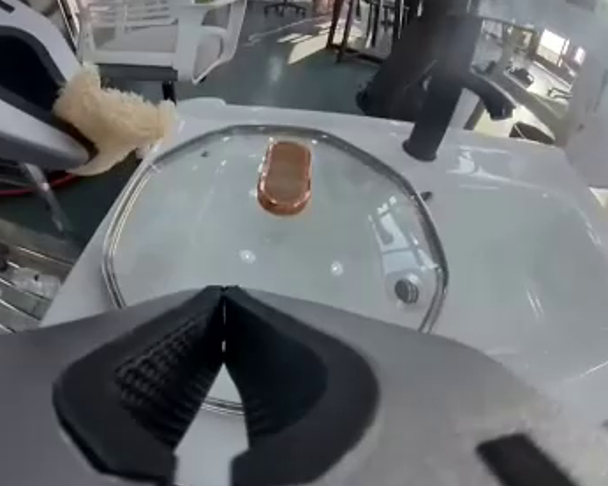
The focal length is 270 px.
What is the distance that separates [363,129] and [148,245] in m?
0.31

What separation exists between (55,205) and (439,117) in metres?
0.91

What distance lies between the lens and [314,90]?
4.980 ft

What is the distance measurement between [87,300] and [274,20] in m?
3.63

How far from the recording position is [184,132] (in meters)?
0.30

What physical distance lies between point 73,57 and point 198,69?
0.70 m

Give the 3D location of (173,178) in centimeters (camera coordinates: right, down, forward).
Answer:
(-14.1, -6.5, 25.8)

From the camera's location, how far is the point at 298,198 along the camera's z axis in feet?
0.58

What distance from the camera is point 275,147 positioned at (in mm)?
203

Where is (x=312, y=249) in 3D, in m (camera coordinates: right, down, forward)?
(0.008, 0.006, 0.252)

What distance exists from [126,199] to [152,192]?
1.16 inches

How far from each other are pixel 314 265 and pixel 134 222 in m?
0.17

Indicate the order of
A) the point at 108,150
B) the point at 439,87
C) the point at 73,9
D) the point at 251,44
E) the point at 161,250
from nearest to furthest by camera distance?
1. the point at 108,150
2. the point at 161,250
3. the point at 439,87
4. the point at 73,9
5. the point at 251,44

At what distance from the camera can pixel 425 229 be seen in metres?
0.28

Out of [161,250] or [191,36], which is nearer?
[161,250]

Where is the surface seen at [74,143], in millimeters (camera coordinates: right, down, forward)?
(-116, -44, 95)

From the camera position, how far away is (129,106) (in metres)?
0.09

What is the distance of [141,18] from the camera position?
0.47m

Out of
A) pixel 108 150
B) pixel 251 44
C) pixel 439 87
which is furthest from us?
pixel 251 44

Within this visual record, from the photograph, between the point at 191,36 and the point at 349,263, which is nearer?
the point at 349,263

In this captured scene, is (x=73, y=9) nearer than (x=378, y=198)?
No

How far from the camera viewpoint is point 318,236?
0.26m

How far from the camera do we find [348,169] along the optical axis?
31.0cm
